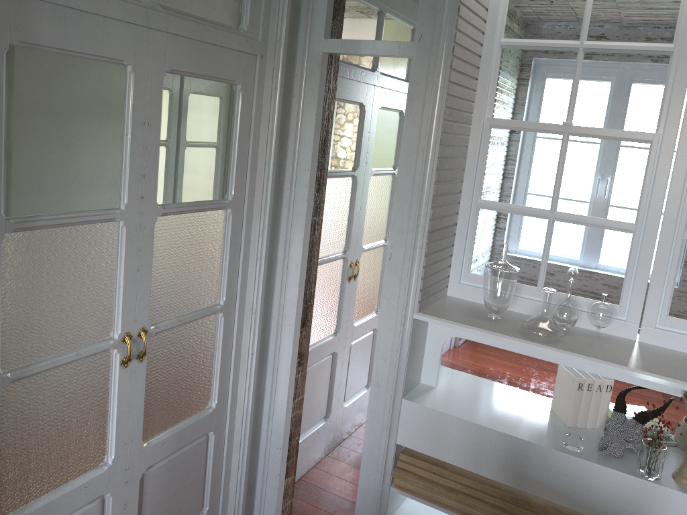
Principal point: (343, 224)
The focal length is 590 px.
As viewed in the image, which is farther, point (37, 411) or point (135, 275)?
point (135, 275)

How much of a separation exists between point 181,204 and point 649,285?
168 cm

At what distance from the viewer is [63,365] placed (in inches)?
67.8

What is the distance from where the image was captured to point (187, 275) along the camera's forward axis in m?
2.12

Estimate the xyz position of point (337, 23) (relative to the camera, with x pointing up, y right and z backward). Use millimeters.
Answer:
(782, -22, -2314)

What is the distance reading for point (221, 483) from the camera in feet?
8.25

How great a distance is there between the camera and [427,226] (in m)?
2.17

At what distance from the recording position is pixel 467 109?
232 centimetres

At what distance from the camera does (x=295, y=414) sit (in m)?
2.74

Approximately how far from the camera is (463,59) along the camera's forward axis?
2.17 metres

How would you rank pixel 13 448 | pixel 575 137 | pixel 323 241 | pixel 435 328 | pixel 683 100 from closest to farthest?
1. pixel 13 448
2. pixel 683 100
3. pixel 575 137
4. pixel 435 328
5. pixel 323 241

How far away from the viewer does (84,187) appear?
1682 millimetres

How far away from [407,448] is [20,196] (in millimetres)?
1682

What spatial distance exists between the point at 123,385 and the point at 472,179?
1.50 m

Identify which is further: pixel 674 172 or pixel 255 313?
pixel 255 313

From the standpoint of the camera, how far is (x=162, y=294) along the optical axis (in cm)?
203

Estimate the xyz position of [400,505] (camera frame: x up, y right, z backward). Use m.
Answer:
(-1.19, 0.24, -2.50)

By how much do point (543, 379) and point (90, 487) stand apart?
3.87 meters

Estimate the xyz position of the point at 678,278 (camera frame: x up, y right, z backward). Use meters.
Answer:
(-0.19, 1.19, -2.11)

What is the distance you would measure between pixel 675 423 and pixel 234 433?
11.3 feet

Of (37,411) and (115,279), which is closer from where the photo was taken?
(37,411)

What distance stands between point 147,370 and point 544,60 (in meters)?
1.84

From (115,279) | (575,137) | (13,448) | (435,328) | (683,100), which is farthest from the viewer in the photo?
(435,328)
